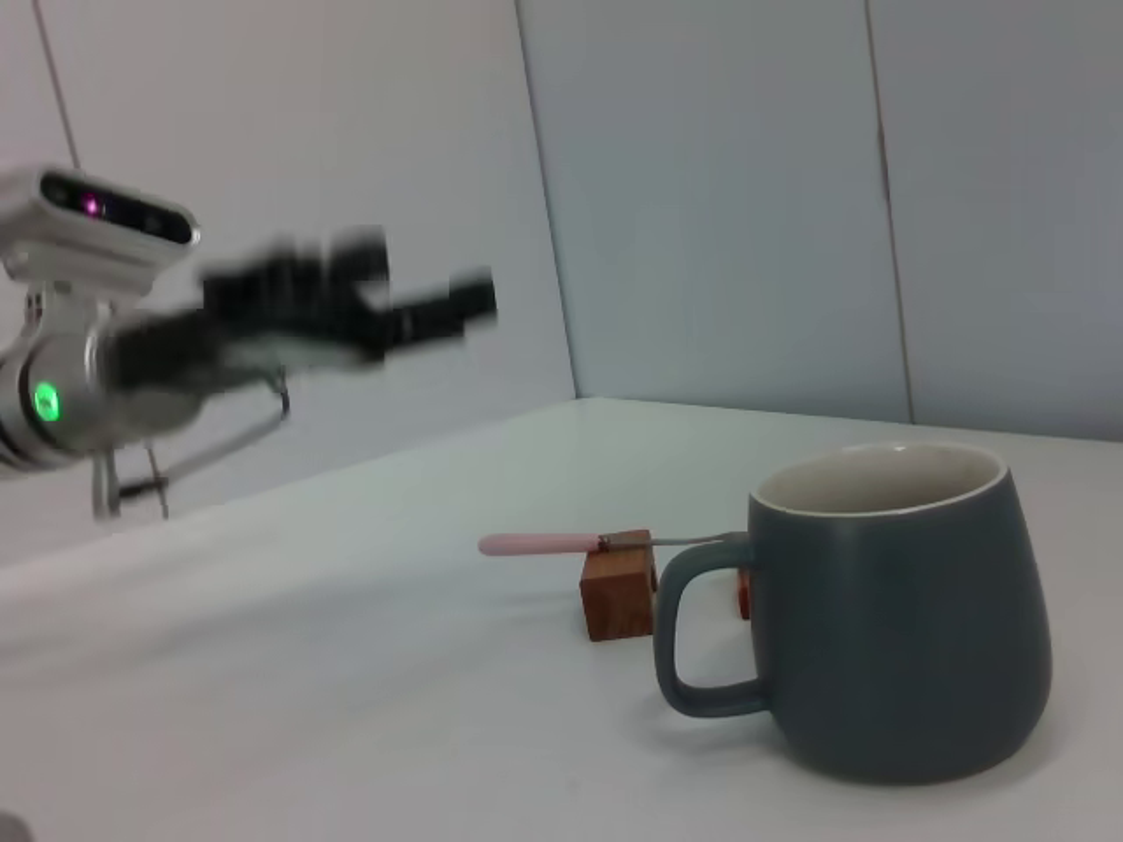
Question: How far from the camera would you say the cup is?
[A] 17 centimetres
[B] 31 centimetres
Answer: B

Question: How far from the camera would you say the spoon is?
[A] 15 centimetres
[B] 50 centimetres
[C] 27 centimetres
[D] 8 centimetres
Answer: B

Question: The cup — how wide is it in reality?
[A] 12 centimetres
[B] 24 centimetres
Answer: A

